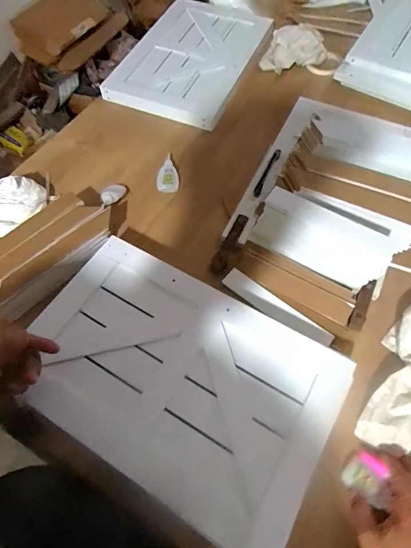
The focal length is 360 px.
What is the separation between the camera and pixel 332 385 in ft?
1.531

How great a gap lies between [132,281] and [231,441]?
269mm

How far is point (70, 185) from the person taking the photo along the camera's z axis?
70.5 centimetres

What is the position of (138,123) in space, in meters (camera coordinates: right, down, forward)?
(-0.142, -0.315, 0.762)

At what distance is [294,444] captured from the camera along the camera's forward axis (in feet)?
1.423

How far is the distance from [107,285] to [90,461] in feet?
0.798

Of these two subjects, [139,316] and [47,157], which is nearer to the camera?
[139,316]

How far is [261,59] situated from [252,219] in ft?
1.566

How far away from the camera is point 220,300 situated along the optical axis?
20.61 inches

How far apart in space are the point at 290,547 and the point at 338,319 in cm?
30.8

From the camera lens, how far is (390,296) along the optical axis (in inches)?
22.96

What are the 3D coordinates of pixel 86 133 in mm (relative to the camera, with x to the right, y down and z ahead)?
(-245, -287, 743)

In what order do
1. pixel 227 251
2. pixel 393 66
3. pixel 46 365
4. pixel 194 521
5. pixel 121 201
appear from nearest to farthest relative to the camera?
pixel 194 521, pixel 46 365, pixel 227 251, pixel 121 201, pixel 393 66

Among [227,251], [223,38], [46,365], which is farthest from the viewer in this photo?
[223,38]

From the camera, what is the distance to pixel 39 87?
1585mm

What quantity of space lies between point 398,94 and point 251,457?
2.617 ft

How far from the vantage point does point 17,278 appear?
53.5 cm

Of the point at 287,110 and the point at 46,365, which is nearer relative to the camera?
the point at 46,365

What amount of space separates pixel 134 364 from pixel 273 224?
304 mm

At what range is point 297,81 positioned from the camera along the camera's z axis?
0.867 m

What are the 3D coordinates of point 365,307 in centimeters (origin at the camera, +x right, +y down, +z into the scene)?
(24.9, 5.3, 55.5)

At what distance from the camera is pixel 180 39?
88.1cm

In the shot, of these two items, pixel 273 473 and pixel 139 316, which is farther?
pixel 139 316
